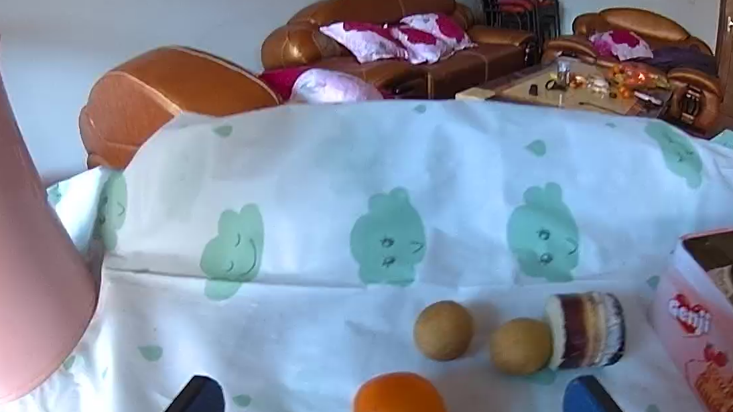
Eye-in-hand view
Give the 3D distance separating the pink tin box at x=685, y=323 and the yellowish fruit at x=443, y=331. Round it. Around 0.12 meters, point to point.
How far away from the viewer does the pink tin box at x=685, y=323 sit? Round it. I'd estimate 0.16 meters.
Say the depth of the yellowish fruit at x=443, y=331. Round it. 0.17 meters from the camera.
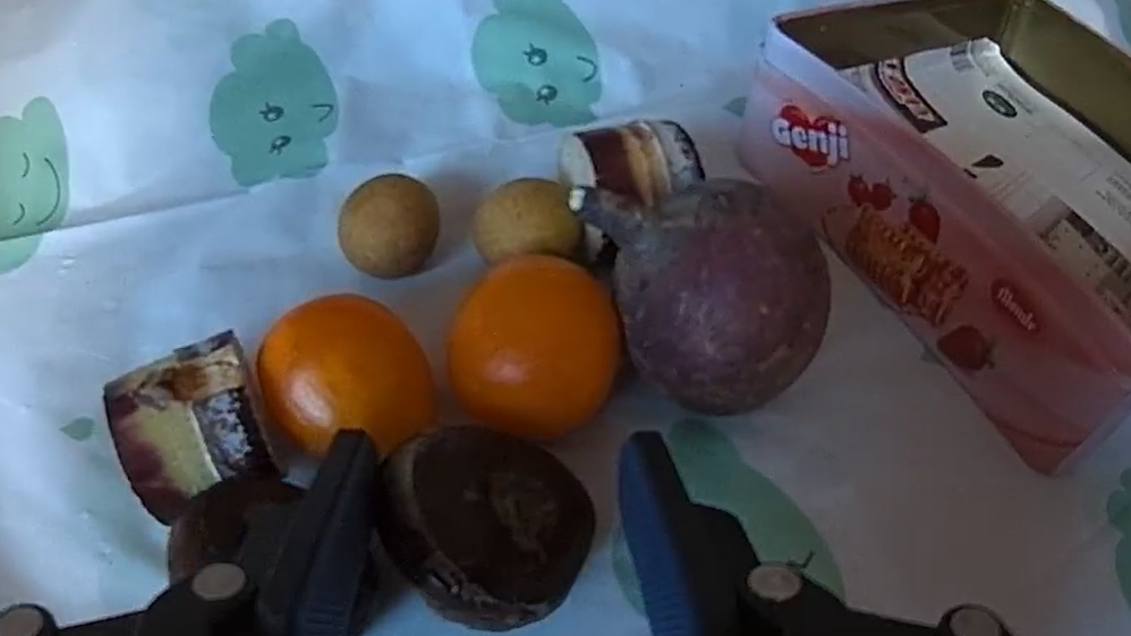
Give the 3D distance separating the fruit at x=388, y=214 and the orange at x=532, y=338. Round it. Around 0.06 meters, point to point.
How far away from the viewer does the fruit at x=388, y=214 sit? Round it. I'd estimate 0.17 meters.
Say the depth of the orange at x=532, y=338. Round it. 0.13 meters from the camera.
